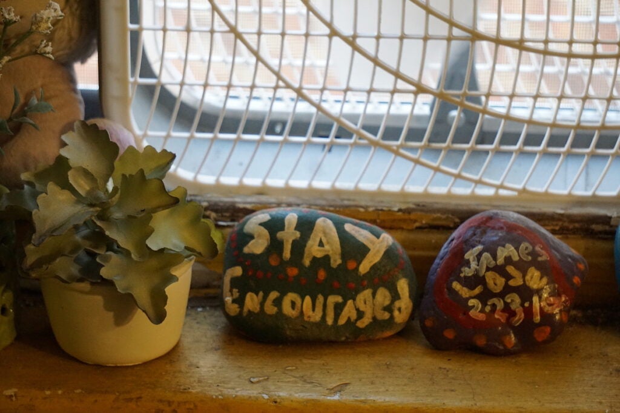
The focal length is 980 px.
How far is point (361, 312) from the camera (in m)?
0.559
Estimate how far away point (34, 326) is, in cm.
58.3
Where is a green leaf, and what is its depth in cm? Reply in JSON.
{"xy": [143, 279], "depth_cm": 49.9}
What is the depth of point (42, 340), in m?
0.568
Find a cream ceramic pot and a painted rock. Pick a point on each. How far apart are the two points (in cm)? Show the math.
Cream ceramic pot: pixel (112, 320), depth ≈ 52.2 cm
Painted rock: pixel (315, 279), depth ≈ 55.8 cm
Difference across the image ≈ 10.9 cm
Depth difference = 55.8 - 52.2 = 3.6 cm
Distance = √(difference across the image² + depth difference²) = √(10.9² + 3.6²) = 11.5 cm
